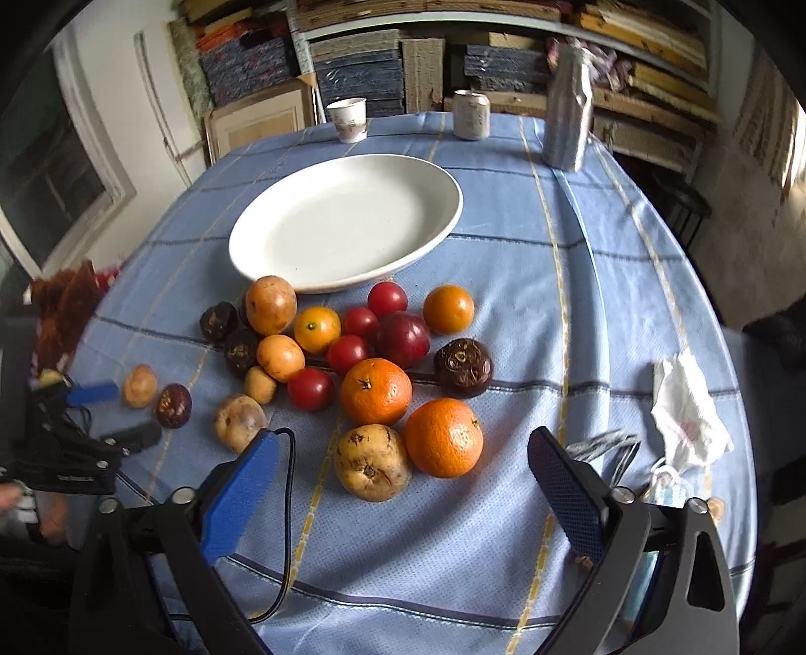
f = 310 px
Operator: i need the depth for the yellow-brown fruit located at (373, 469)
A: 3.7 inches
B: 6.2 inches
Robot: B
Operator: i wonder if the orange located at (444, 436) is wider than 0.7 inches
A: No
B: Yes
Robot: B
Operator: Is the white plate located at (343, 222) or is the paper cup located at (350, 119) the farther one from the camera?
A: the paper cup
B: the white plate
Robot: A
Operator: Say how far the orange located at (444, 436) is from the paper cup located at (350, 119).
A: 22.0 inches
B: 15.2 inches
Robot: A
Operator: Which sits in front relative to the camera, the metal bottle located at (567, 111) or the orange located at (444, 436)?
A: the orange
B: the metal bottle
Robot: A
